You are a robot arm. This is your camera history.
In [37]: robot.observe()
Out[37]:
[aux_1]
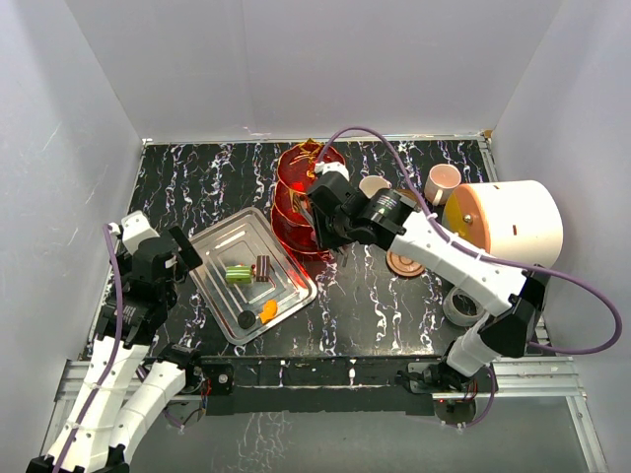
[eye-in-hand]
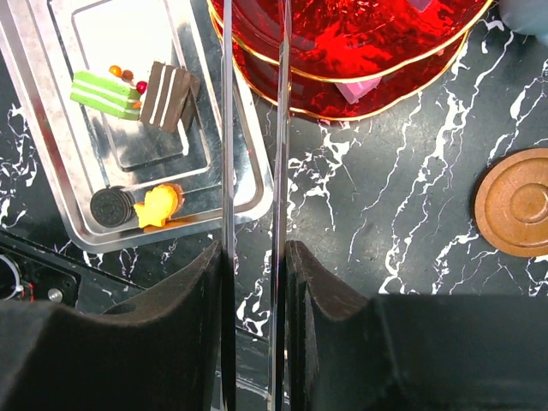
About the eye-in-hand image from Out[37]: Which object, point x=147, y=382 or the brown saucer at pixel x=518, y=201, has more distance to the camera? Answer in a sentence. Given point x=147, y=382 and the brown saucer at pixel x=518, y=201, the farther one from the lens is the brown saucer at pixel x=518, y=201.
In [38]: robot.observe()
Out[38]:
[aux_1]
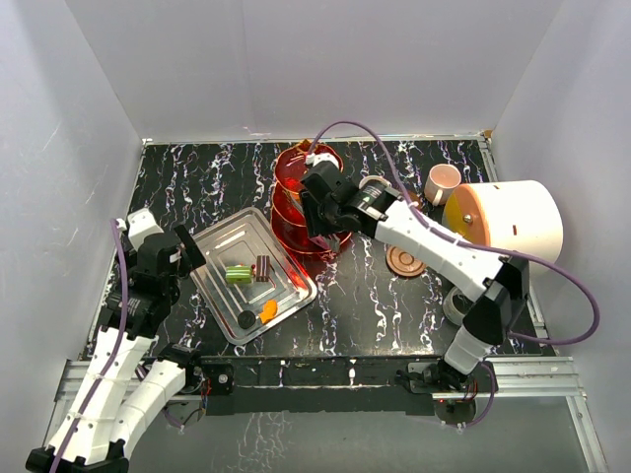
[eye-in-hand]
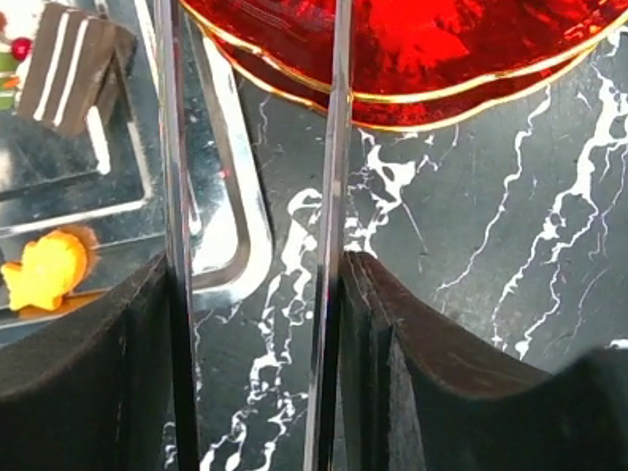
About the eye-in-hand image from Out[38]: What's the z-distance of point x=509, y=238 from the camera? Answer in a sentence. Along the camera's viewing axis, point x=509, y=238 is 35.0cm out.
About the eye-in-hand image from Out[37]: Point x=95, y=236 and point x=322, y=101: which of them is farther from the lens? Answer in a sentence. Looking at point x=95, y=236 and point x=322, y=101, the one further back is point x=95, y=236.
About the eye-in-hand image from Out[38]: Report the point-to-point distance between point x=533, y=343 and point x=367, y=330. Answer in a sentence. Measured point to point, point x=533, y=343 and point x=367, y=330 are 29.1cm apart.
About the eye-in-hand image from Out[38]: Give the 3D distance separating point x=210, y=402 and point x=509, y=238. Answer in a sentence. The Euclidean distance from point x=210, y=402 to point x=509, y=238 measures 20.3cm.
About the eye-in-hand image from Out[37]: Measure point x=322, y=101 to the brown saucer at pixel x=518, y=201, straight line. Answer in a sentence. The estimated distance from the brown saucer at pixel x=518, y=201 to point x=322, y=101 is 22.1cm.
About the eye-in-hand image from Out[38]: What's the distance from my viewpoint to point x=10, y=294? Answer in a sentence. Judging by eye, point x=10, y=294 is 37.1cm from the camera.
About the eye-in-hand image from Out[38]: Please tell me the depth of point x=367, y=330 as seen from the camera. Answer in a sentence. The estimated depth of point x=367, y=330 from the camera is 10.2cm.
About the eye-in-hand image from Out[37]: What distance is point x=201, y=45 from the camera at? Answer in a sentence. Looking through the camera, point x=201, y=45 is about 34.8cm away.
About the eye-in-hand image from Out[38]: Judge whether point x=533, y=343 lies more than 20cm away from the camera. Yes
